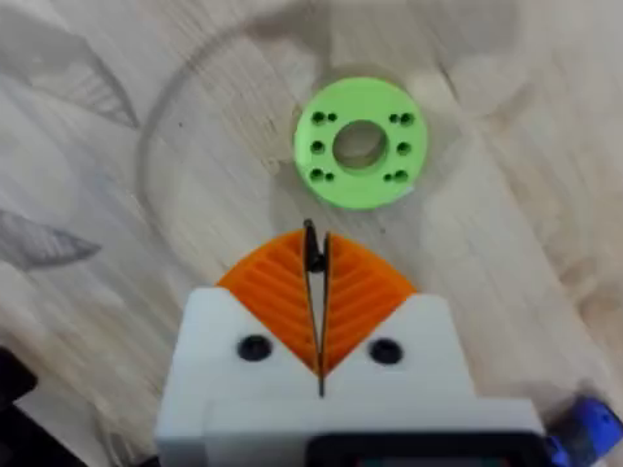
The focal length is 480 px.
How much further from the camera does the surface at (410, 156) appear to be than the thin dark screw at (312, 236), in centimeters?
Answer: roughly 13.0 cm
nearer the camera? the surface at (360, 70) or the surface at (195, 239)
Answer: the surface at (360, 70)
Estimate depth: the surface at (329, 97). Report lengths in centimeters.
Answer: roughly 30.3 cm
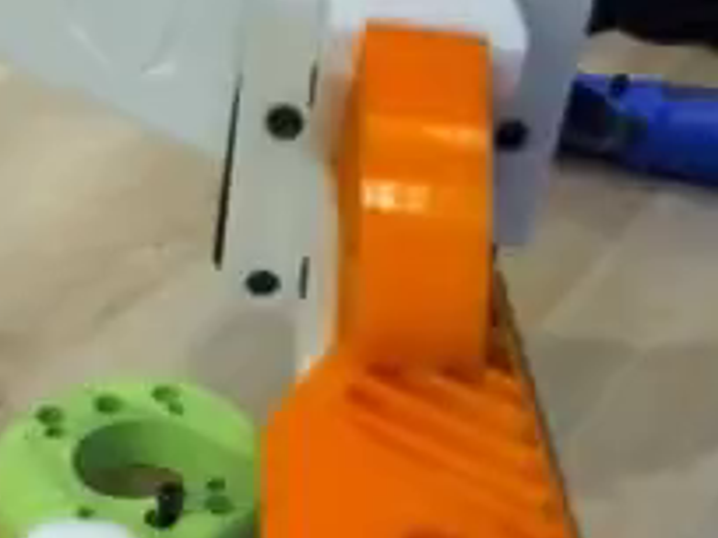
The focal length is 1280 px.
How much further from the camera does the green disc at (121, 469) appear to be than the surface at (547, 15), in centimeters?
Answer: roughly 17.0 cm
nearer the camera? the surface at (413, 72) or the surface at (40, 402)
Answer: the surface at (413, 72)
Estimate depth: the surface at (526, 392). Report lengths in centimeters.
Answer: roughly 17.7 cm
